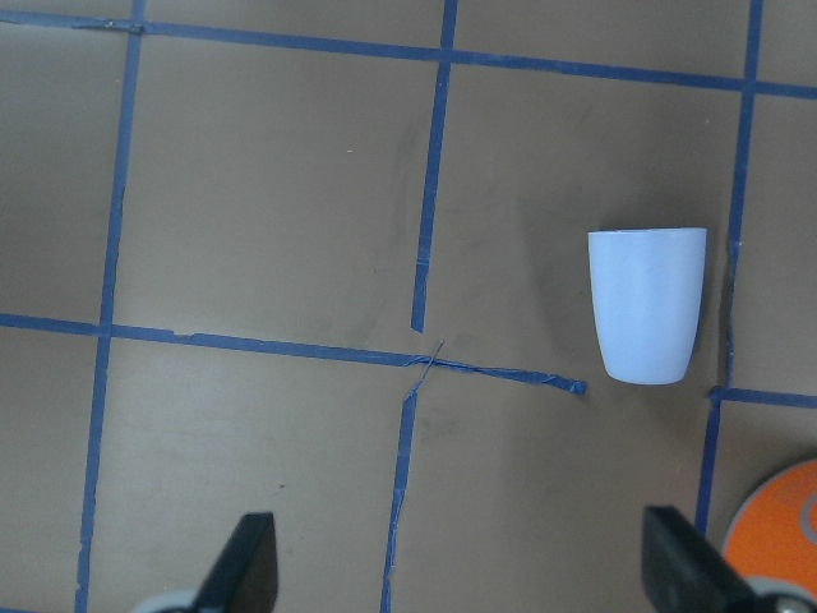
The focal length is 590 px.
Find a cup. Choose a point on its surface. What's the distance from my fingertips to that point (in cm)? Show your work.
Where the fingertips would meet: pixel (455, 522), depth: about 16.0 cm
Cup: pixel (645, 271), depth: about 39.4 cm
Forward = object depth - fingertip depth = 39.4 - 16.0 = 23.4 cm
Right of the fingertips: about 14.4 cm
Down from the fingertips: about -8.3 cm
Distance = sqrt(forward^2 + right^2 + down^2) = sqrt(23.4^2 + 14.4^2 + (-8.3)^2) = 28.7 cm
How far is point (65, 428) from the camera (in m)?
0.473
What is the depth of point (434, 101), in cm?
45.8
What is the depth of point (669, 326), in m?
0.399
